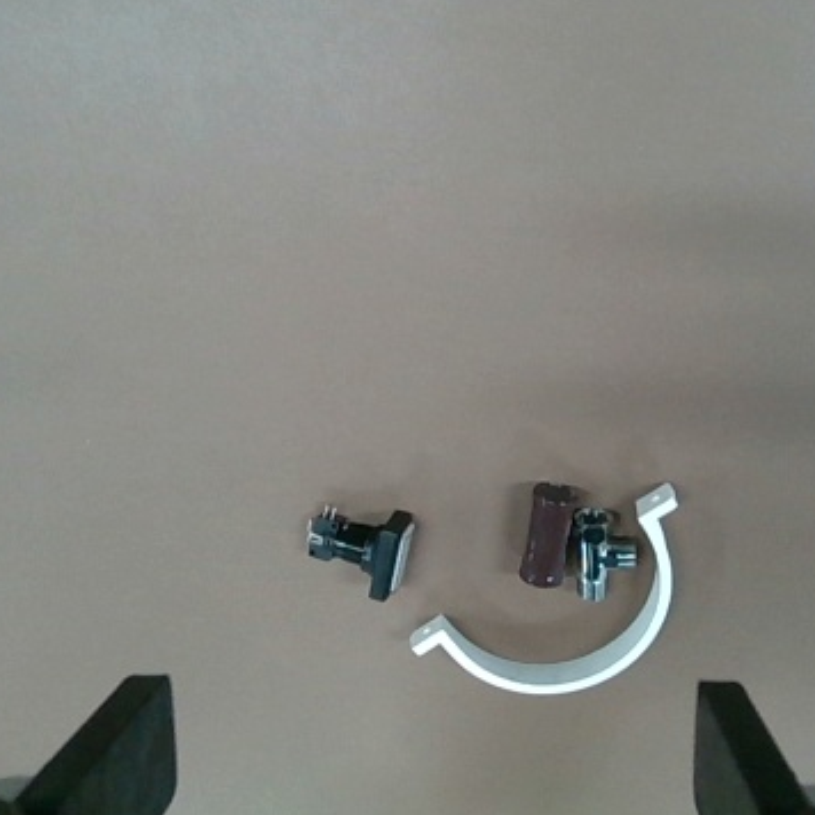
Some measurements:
[INFO] lateral correction for the white C-shaped clip: Right.
